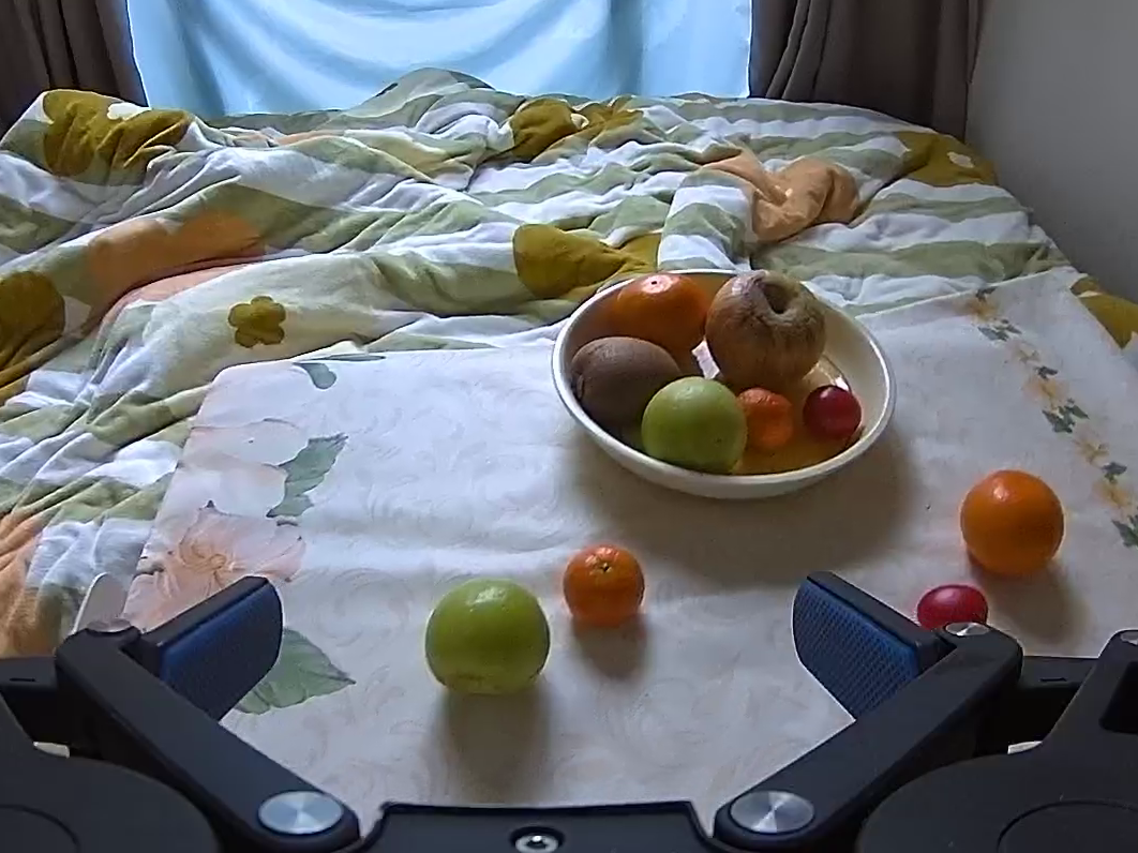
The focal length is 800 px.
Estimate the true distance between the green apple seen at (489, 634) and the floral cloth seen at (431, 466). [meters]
0.149 meters.
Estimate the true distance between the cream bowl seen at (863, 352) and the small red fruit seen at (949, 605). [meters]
0.183 meters.
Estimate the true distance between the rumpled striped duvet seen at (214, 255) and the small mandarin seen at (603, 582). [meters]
0.791 meters.
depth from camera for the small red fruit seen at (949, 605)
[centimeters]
32.1 centimeters.
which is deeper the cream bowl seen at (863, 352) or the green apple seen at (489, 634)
The cream bowl.
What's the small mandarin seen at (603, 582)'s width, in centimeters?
3.7 centimeters.
